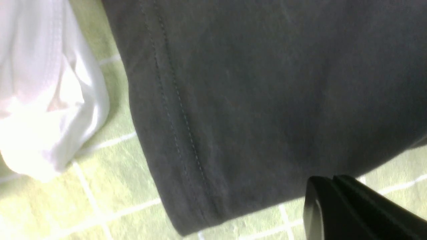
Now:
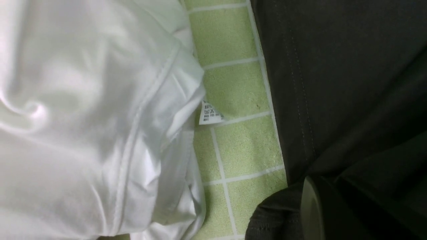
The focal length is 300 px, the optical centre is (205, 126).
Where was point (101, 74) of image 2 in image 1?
out of view
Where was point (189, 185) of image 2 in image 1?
[70, 59]
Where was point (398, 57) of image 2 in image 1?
out of view
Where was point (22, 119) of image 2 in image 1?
out of view
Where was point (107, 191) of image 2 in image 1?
out of view
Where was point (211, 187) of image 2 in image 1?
[114, 65]
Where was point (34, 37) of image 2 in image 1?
out of view
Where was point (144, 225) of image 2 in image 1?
out of view
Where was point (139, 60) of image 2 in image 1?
out of view
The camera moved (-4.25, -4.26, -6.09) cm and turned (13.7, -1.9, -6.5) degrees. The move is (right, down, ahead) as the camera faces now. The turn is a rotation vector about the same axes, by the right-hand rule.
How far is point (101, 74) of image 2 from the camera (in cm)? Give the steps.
Match in image 1: out of view, so can't triangulate
Estimated depth: about 13.0 cm
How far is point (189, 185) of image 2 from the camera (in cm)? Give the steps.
Match in image 1: (70, 59)
Lens distortion: small
Corrected for the turn = (70, 59) rotated by (-13.7, 1.9, 6.5) degrees = (90, 119)
Disparity in x = 90 - 189 = -99 px
Pixels from centre = 90 - 205 = -115 px
Depth = (focal length * move right - pixels from centre * move ahead) / disparity = (300 * (-4.25) - (-115) * (-6.09)) / (-99) = (-1275 - 700.35) / (-99) = -1975.35 / (-99) = 20.0 cm
